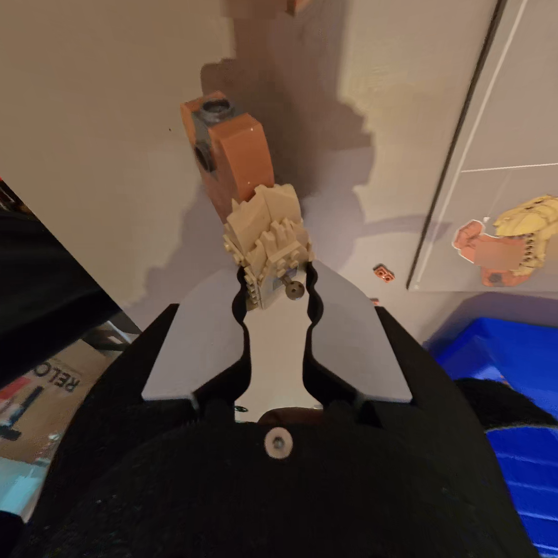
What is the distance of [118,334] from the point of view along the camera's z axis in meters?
2.087

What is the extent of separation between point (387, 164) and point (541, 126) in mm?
66

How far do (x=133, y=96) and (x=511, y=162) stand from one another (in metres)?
0.203

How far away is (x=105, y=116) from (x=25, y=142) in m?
0.066

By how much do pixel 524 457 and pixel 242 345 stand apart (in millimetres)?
430

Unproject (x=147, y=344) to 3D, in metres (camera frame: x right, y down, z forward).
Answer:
(-0.042, 0.021, 0.075)

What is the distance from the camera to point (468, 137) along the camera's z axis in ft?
0.389

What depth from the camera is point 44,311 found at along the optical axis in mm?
217

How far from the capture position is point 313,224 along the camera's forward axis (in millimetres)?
168

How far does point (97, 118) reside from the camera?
13.8cm

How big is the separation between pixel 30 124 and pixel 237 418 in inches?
21.43

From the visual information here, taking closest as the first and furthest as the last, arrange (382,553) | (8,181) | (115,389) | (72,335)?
(382,553)
(115,389)
(8,181)
(72,335)

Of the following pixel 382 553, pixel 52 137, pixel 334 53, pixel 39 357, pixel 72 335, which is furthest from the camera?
pixel 72 335

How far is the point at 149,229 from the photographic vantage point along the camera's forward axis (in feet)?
0.623

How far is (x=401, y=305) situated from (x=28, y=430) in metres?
2.417

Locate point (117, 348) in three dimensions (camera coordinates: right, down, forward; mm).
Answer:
(-1557, 679, 2280)

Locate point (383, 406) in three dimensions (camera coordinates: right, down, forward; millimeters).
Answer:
(27, 33, 61)

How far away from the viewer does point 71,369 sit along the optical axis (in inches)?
70.91

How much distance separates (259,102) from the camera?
12.3 centimetres

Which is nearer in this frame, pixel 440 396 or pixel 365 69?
pixel 440 396

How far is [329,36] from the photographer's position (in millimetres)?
104

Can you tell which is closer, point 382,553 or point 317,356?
point 382,553

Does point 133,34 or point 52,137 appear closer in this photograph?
point 133,34
